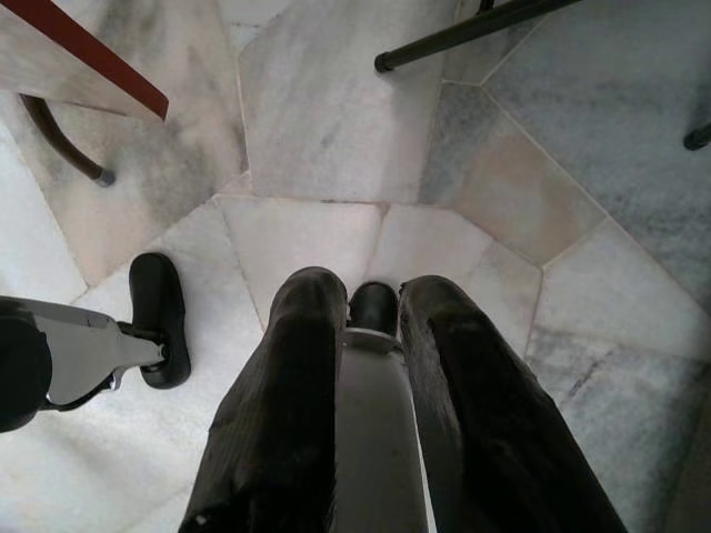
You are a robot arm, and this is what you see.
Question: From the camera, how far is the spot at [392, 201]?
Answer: 0.629 m

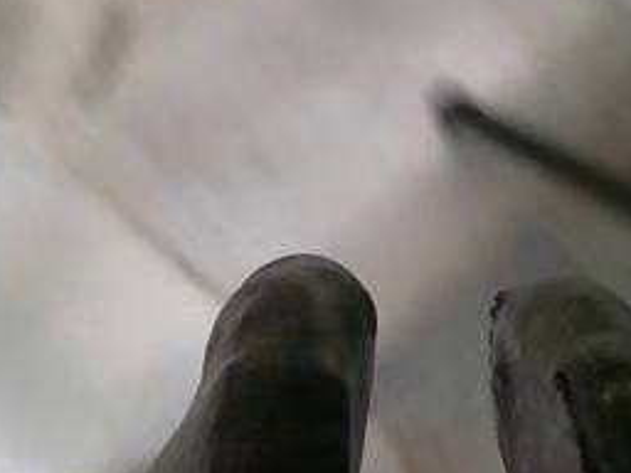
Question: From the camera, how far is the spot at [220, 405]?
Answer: 0.070 m

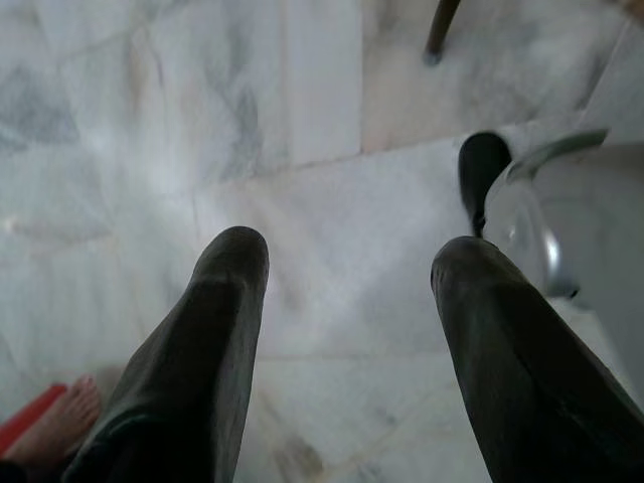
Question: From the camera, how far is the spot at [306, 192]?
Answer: 0.641 m

